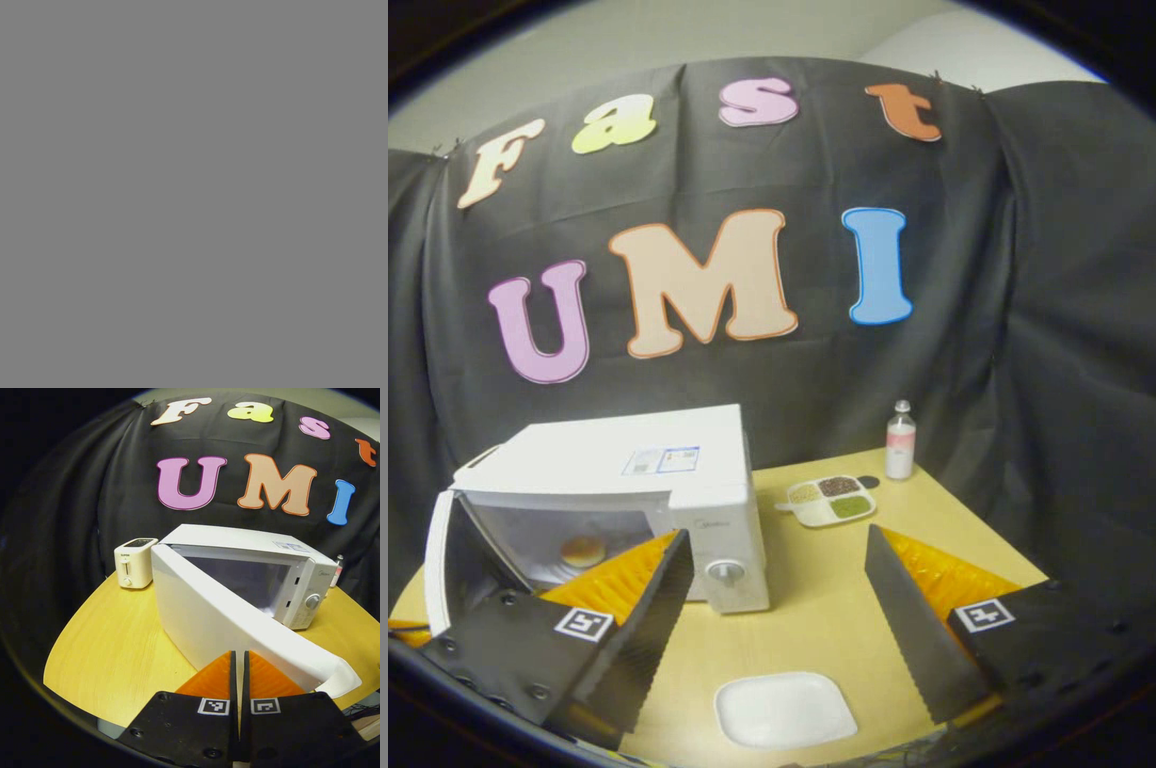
Q: In terms of distance from the camera, by what margin does the surface at column 335, row 520 exceed the microwave door at column 241, row 625? I need it in m.
A: 0.410
Q: In terms of depth, which comes first from the camera: the surface at column 280, row 548 or the white toaster at column 134, row 562?
A: surface at column 280, row 548
Q: How far is the surface at column 335, row 520 away from the microwave door at column 241, row 625? I need it in m.
A: 0.844
